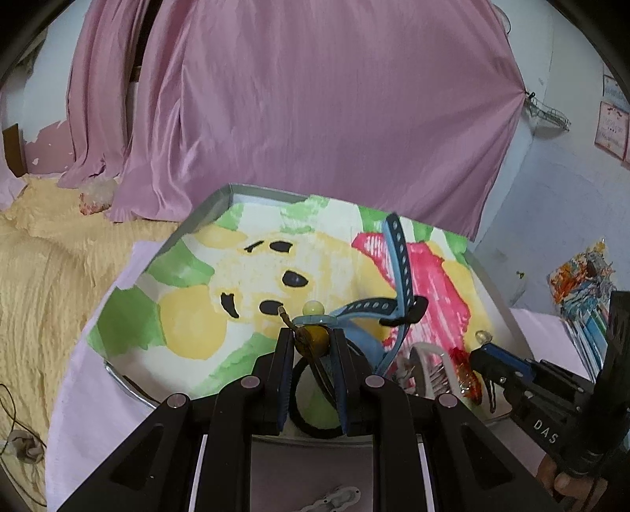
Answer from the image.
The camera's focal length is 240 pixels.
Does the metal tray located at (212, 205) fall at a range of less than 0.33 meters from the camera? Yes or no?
yes
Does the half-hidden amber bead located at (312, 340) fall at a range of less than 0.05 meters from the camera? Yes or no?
no
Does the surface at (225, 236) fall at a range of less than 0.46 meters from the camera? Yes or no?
yes
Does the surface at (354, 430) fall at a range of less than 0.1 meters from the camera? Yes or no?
yes
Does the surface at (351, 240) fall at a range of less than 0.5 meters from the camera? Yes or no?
yes
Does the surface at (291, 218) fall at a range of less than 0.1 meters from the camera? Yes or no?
no
